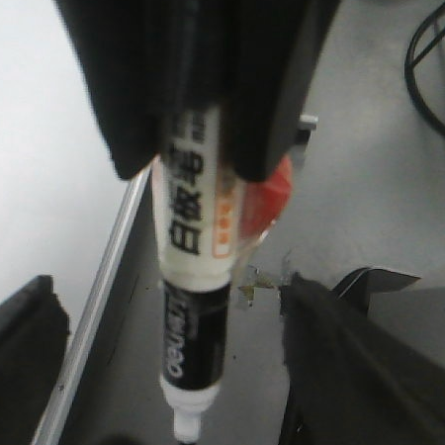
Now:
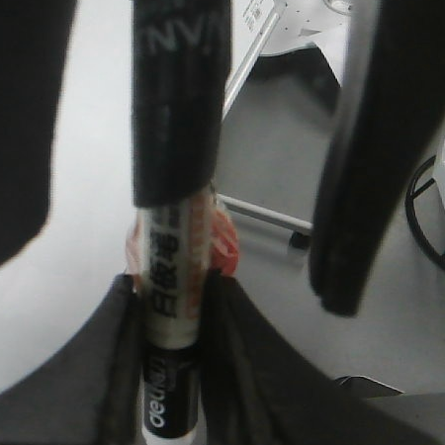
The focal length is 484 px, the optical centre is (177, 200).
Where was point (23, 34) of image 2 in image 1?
moved
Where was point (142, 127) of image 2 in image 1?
moved
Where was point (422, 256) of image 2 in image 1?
[427, 131]
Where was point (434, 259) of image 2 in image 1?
[440, 131]
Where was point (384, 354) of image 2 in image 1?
[396, 239]
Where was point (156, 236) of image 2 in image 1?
moved
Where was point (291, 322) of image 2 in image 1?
[298, 223]
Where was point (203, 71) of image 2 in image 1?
moved
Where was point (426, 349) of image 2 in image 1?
[439, 227]
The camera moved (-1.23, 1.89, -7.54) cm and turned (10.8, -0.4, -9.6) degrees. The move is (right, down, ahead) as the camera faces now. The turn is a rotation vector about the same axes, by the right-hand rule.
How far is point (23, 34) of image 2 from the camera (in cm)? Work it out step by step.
In image 1: it moved, so can't triangulate
Depth ≈ 8.1 cm
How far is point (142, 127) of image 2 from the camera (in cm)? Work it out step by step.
In image 1: it moved, so can't triangulate
Depth ≈ 8.8 cm
